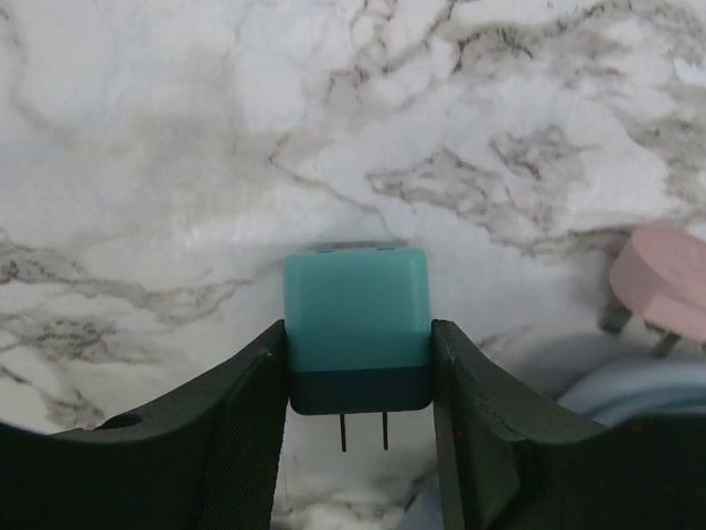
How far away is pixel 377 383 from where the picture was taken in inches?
5.10

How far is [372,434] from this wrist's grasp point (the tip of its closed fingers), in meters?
0.042

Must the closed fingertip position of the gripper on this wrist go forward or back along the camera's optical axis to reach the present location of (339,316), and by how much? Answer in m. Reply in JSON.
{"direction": "back", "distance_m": 0.019}

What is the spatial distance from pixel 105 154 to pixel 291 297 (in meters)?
0.080

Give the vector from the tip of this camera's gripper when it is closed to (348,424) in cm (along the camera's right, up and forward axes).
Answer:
(-0.5, -3.5, 1.6)

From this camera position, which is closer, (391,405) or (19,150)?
(391,405)

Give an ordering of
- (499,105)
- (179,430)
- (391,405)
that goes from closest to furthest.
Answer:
(179,430)
(391,405)
(499,105)

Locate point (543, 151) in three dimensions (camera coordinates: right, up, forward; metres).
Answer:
(0.062, 0.037, 0.152)

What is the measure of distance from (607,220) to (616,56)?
0.052 m

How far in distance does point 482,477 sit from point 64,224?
149 mm

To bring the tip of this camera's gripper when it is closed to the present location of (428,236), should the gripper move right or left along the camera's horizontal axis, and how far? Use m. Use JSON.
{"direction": "right", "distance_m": 0.022}

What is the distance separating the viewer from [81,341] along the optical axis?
0.539 feet

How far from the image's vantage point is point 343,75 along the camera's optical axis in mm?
151

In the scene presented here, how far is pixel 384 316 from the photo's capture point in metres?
0.129

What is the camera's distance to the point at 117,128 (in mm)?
155

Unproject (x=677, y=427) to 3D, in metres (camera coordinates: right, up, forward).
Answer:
(0.023, -0.012, 0.032)

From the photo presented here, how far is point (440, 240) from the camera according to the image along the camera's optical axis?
15.7 centimetres

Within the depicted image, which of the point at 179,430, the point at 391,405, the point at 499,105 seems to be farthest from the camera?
the point at 499,105

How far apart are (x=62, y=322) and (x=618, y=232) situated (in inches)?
7.39

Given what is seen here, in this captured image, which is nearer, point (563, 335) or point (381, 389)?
point (381, 389)

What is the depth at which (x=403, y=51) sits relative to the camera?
0.149m

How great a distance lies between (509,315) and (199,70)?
0.127 metres

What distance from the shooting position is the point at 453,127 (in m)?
0.152

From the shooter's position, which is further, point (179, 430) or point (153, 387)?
point (153, 387)

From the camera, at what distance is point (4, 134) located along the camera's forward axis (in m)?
0.156

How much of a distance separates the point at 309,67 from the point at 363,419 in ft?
0.383

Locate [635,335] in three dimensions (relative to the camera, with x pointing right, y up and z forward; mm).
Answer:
(98, -24, 158)
